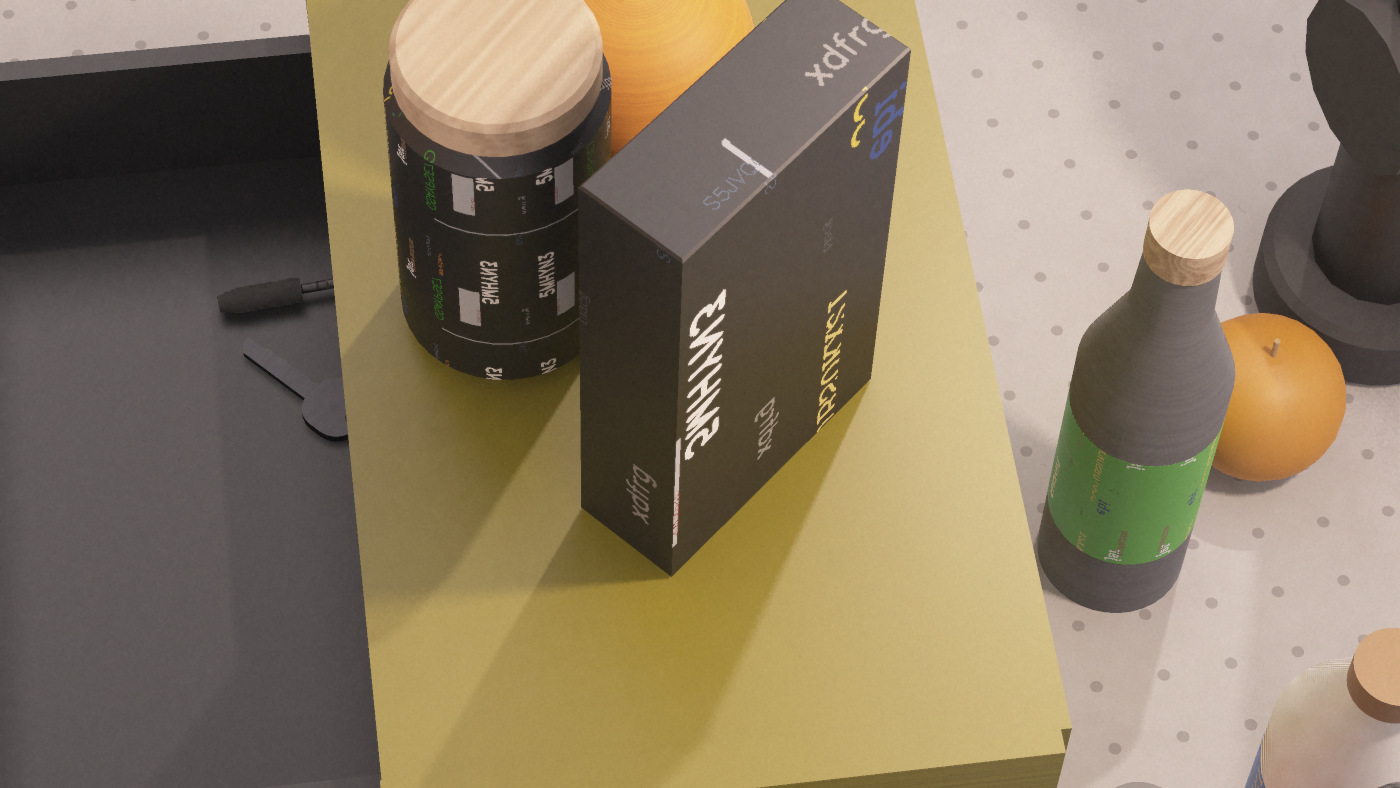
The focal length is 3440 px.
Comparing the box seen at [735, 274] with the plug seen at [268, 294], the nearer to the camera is the box.
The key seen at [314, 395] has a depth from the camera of 1190 mm.
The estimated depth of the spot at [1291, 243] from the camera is 1454 mm.
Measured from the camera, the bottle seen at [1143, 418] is 1276 mm away.
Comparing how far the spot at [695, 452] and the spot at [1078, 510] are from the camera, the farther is the spot at [1078, 510].
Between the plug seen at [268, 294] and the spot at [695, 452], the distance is 258 mm.
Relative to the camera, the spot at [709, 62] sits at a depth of 1082 mm.
